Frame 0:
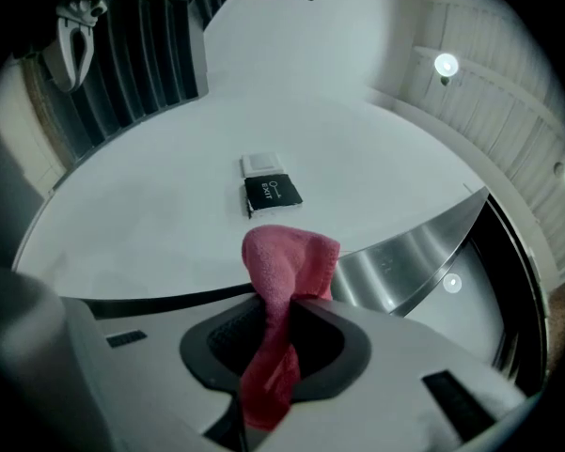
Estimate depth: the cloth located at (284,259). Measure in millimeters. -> 106 mm
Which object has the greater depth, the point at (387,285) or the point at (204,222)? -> The point at (204,222)
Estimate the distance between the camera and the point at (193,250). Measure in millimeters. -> 175 mm
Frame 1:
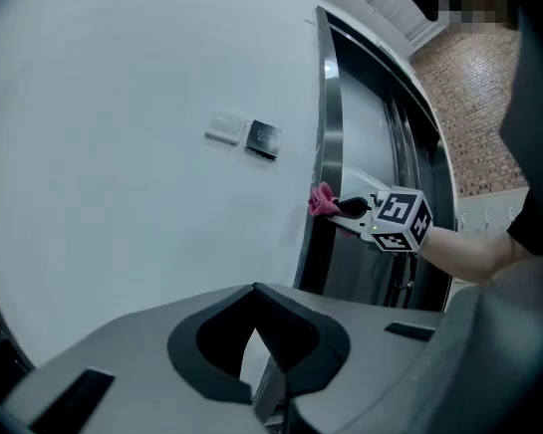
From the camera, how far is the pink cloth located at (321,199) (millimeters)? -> 320 mm
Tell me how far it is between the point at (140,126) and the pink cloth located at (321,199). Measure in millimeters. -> 456 mm
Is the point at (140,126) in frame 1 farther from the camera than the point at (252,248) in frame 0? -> Yes
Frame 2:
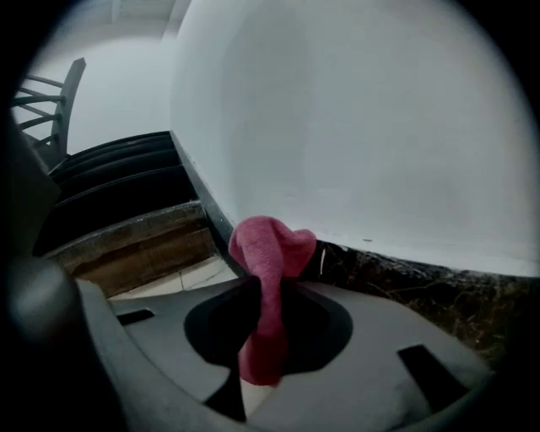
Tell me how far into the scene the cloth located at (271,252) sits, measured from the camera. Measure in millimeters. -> 103 mm
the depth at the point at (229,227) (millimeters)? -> 264 mm
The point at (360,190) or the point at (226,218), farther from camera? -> The point at (226,218)
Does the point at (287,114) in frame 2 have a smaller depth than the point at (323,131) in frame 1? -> Yes
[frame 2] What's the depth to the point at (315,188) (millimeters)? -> 121 mm
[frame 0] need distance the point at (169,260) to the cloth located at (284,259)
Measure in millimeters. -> 169 mm
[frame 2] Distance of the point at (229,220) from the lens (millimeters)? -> 274 mm
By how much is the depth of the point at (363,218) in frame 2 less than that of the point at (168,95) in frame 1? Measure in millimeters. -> 171 mm
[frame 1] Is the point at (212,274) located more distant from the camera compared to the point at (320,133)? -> No
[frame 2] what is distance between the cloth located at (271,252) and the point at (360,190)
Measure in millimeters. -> 90 mm
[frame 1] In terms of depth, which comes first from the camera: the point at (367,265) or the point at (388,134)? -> The point at (367,265)
